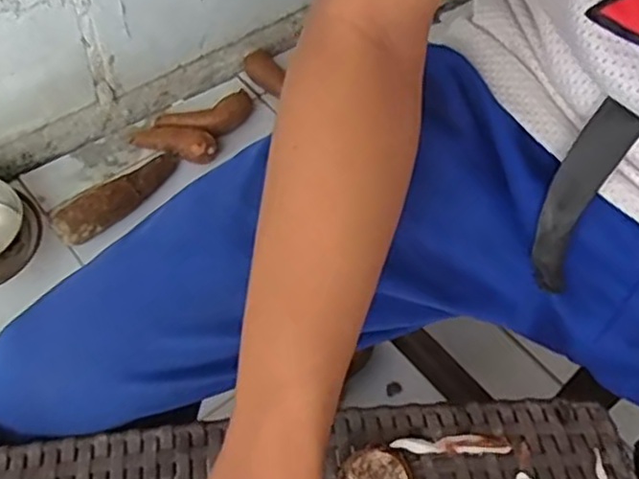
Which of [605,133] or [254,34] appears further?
[254,34]

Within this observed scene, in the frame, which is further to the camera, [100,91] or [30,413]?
[100,91]

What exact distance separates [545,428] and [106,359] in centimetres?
25.8

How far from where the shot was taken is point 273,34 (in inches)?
46.39

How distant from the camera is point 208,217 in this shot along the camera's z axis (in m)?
0.385

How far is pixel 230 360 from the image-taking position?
0.381 m

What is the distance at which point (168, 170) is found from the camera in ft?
3.340

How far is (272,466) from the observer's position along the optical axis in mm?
252

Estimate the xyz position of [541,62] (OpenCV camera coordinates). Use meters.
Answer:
(0.120, -0.096, 0.374)

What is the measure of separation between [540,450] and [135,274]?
0.837 feet

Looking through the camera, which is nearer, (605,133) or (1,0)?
(605,133)

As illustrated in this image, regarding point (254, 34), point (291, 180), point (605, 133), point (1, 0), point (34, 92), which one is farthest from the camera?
point (254, 34)

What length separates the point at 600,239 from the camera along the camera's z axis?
0.380 metres

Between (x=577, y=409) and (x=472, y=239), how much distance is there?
0.126 metres

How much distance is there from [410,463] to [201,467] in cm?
11.9

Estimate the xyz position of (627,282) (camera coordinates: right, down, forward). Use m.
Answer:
(0.166, 0.023, 0.374)

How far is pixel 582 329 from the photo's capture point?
38.7cm

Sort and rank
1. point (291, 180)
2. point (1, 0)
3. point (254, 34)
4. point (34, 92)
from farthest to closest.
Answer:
point (254, 34) > point (34, 92) > point (1, 0) > point (291, 180)

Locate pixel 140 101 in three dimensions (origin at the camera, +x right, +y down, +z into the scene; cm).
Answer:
(-28.9, -22.3, 108.2)

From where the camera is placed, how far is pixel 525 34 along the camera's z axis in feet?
1.279

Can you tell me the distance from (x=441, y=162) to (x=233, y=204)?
0.122m

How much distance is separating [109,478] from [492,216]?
258 mm

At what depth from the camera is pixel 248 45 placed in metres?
1.162
